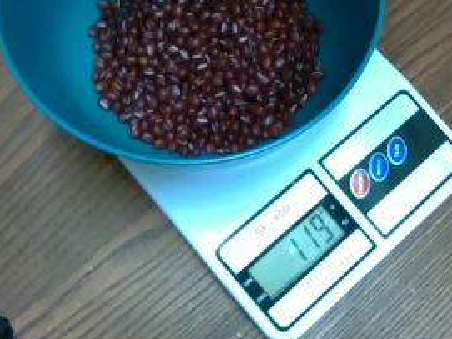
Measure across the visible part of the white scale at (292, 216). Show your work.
Physical span ≈ 15.1 cm
Edge pixels: (201, 256), (409, 83)
Apparent span = √((409 - 201)² + (256 - 83)²) = 271 px
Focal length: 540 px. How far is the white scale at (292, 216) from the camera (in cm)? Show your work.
Distance from the camera = focal length · physical span / apparent span = 540 · 15.1 / 271 = 30.1 cm
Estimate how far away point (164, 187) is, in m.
0.29
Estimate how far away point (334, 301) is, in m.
0.28
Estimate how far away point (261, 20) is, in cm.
28.9
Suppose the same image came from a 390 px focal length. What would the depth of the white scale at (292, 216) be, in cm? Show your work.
Distance from the camera = focal length · physical span / apparent span = 390 · 15.1 / 271 = 21.7 cm
